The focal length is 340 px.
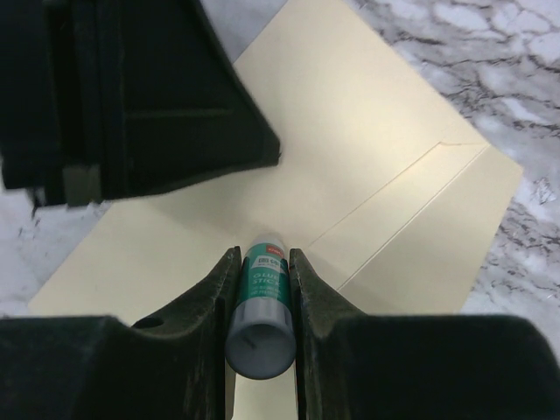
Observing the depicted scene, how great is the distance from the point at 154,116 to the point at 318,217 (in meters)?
0.09

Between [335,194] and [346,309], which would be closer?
[346,309]

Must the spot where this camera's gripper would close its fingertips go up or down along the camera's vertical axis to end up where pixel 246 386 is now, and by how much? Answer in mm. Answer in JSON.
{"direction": "down", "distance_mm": 71}

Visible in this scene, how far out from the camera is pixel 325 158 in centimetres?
16.1

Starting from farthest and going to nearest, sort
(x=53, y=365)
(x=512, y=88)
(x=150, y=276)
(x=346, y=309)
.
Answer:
(x=150, y=276), (x=512, y=88), (x=346, y=309), (x=53, y=365)

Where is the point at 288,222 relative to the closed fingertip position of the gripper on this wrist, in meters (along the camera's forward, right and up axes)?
(0.017, 0.009, 0.015)

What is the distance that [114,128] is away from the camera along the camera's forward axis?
0.282 feet

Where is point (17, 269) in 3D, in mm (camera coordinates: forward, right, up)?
(184, -144, -31)

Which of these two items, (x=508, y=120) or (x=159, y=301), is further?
(x=159, y=301)

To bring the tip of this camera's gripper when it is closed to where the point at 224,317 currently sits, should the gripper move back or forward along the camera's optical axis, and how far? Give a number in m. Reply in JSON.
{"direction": "back", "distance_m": 0.055}

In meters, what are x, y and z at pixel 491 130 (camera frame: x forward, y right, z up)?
(0.152, 0.093, 0.037)

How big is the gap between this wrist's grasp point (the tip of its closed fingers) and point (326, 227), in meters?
0.03

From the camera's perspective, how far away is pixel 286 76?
0.16 m

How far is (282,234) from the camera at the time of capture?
0.547 ft

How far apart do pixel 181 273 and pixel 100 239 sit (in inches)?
1.84

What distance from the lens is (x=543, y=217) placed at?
0.504 ft

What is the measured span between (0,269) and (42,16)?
0.18 metres

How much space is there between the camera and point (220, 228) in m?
0.17

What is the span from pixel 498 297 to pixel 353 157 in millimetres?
94

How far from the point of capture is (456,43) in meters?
0.15

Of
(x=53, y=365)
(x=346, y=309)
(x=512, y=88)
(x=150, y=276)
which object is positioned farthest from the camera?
(x=150, y=276)

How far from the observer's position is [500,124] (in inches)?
5.96

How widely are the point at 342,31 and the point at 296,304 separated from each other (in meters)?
0.12

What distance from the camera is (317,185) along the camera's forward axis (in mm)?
163

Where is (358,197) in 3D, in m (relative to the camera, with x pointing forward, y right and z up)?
(0.161, 0.035, 0.007)

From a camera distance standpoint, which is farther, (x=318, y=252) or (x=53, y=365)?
(x=318, y=252)

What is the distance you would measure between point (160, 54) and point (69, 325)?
3.51 inches
